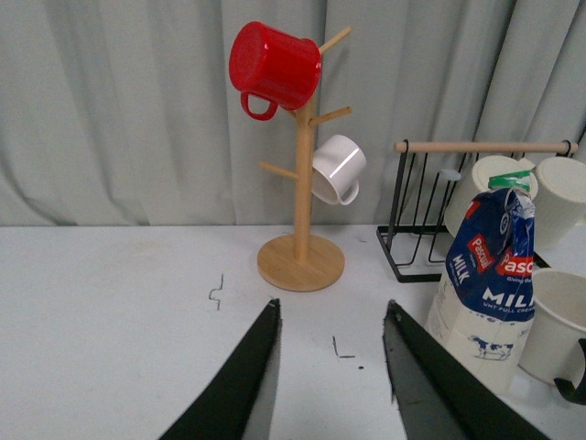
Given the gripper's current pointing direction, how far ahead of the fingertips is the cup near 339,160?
The cup near 339,160: 37 cm.
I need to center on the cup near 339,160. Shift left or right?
I'd say right.
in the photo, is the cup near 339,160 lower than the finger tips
No.
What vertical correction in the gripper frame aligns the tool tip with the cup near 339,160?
The gripper should go 9 cm down.
